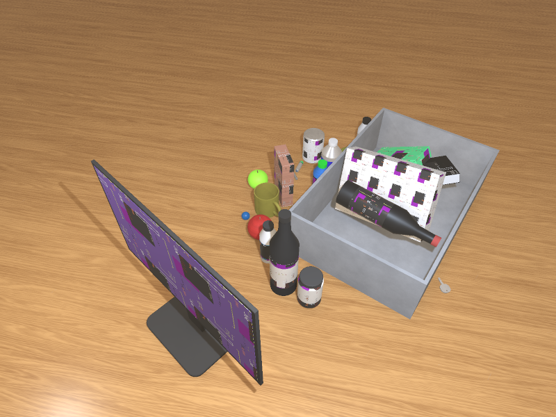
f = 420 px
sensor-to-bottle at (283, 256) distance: 1.0 metres
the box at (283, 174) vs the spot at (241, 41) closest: the box at (283, 174)
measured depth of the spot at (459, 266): 1.2 metres
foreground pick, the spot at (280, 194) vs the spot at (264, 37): the spot at (280, 194)
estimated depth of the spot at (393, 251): 1.3 metres
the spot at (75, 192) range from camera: 1.4 metres
